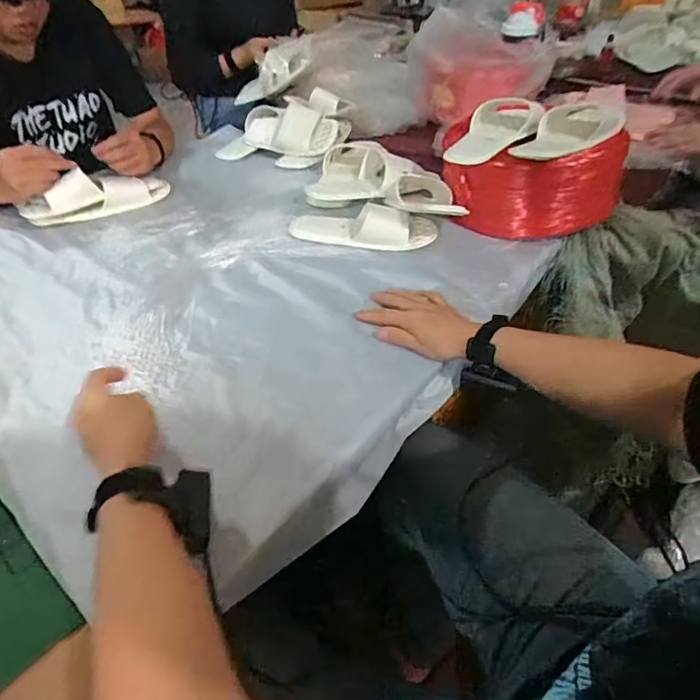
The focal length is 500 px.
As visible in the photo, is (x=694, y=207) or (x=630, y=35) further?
(x=630, y=35)

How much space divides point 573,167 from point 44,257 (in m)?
0.868

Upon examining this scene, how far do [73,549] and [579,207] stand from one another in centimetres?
79.8

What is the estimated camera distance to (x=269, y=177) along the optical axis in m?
1.056

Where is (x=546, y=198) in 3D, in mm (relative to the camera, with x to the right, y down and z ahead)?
(298, -229, 760)

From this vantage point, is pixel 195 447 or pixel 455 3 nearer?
pixel 195 447

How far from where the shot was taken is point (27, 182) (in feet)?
2.953

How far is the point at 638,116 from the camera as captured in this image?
3.589 ft

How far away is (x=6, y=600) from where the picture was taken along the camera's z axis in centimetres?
43.1

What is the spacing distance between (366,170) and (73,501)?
77.3 centimetres

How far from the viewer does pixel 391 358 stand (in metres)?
0.630

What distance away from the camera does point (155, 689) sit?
28.0cm

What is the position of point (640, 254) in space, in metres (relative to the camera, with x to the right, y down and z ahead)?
(0.467, -0.153, 0.806)

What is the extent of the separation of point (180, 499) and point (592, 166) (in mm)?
705

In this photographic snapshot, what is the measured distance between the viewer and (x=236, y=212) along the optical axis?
3.044 ft

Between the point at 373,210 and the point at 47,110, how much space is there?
3.073 feet

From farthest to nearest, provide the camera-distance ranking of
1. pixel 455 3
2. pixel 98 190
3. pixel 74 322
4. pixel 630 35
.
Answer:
1. pixel 630 35
2. pixel 455 3
3. pixel 98 190
4. pixel 74 322

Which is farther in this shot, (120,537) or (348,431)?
(348,431)

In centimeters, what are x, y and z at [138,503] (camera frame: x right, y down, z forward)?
(-16.5, 12.0, 39.0)

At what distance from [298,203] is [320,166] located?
0.198 m

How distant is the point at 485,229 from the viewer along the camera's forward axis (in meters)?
0.833

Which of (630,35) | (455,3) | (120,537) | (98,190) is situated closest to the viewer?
(120,537)

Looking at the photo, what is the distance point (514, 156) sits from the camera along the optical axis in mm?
730
